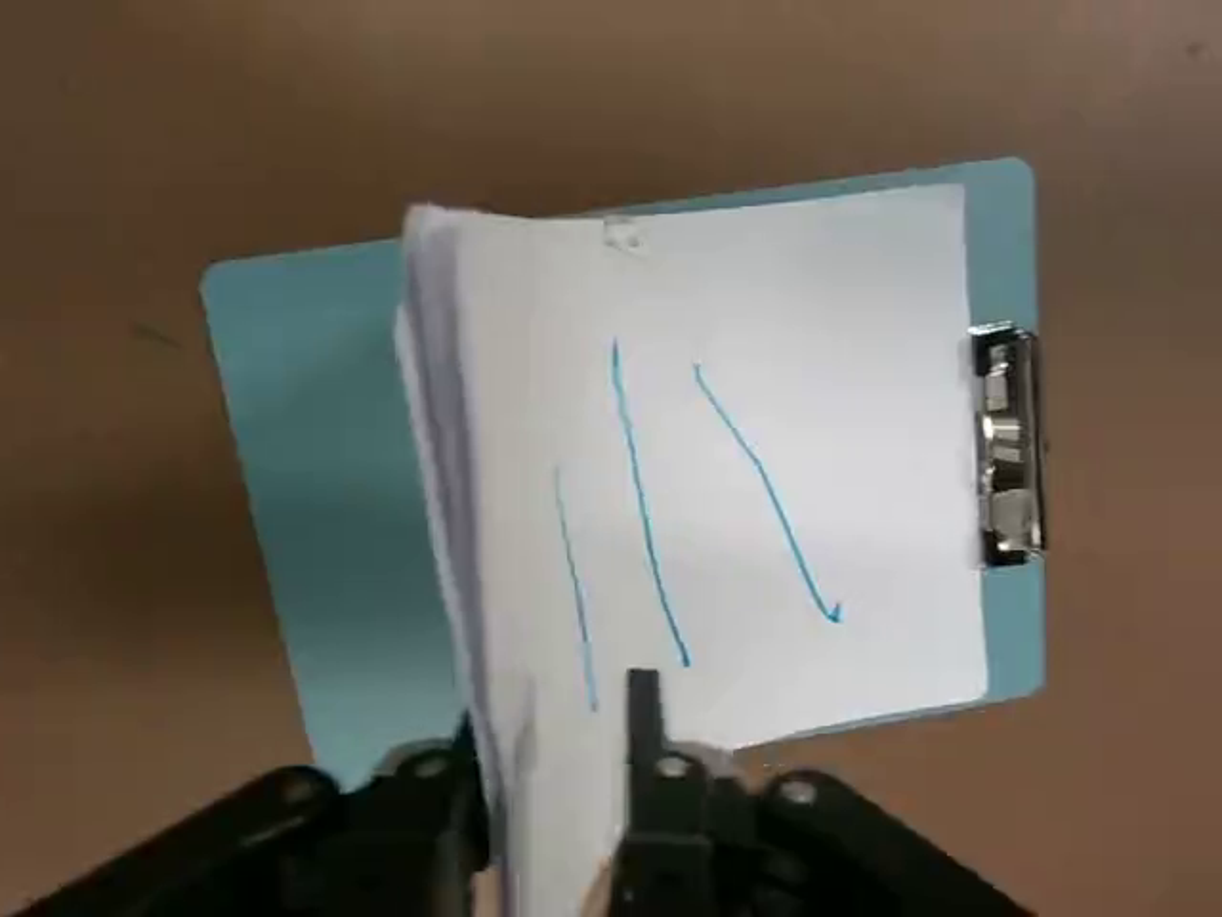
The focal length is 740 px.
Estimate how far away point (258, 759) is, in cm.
29.5
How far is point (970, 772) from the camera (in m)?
0.326
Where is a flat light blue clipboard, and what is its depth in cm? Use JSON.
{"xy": [314, 442], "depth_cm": 27.4}
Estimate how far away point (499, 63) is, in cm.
25.5
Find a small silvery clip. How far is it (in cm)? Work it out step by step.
Location: (1009, 446)
Opposite edges: (1003, 323), (1015, 565)
Apparent size = √((1015 - 1003)² + (565 - 323)²) = 242 px
True size ≈ 10.0 cm
Distance from the camera = focal length · true size / apparent size = 740 · 10.0 / 242 = 30.6 cm
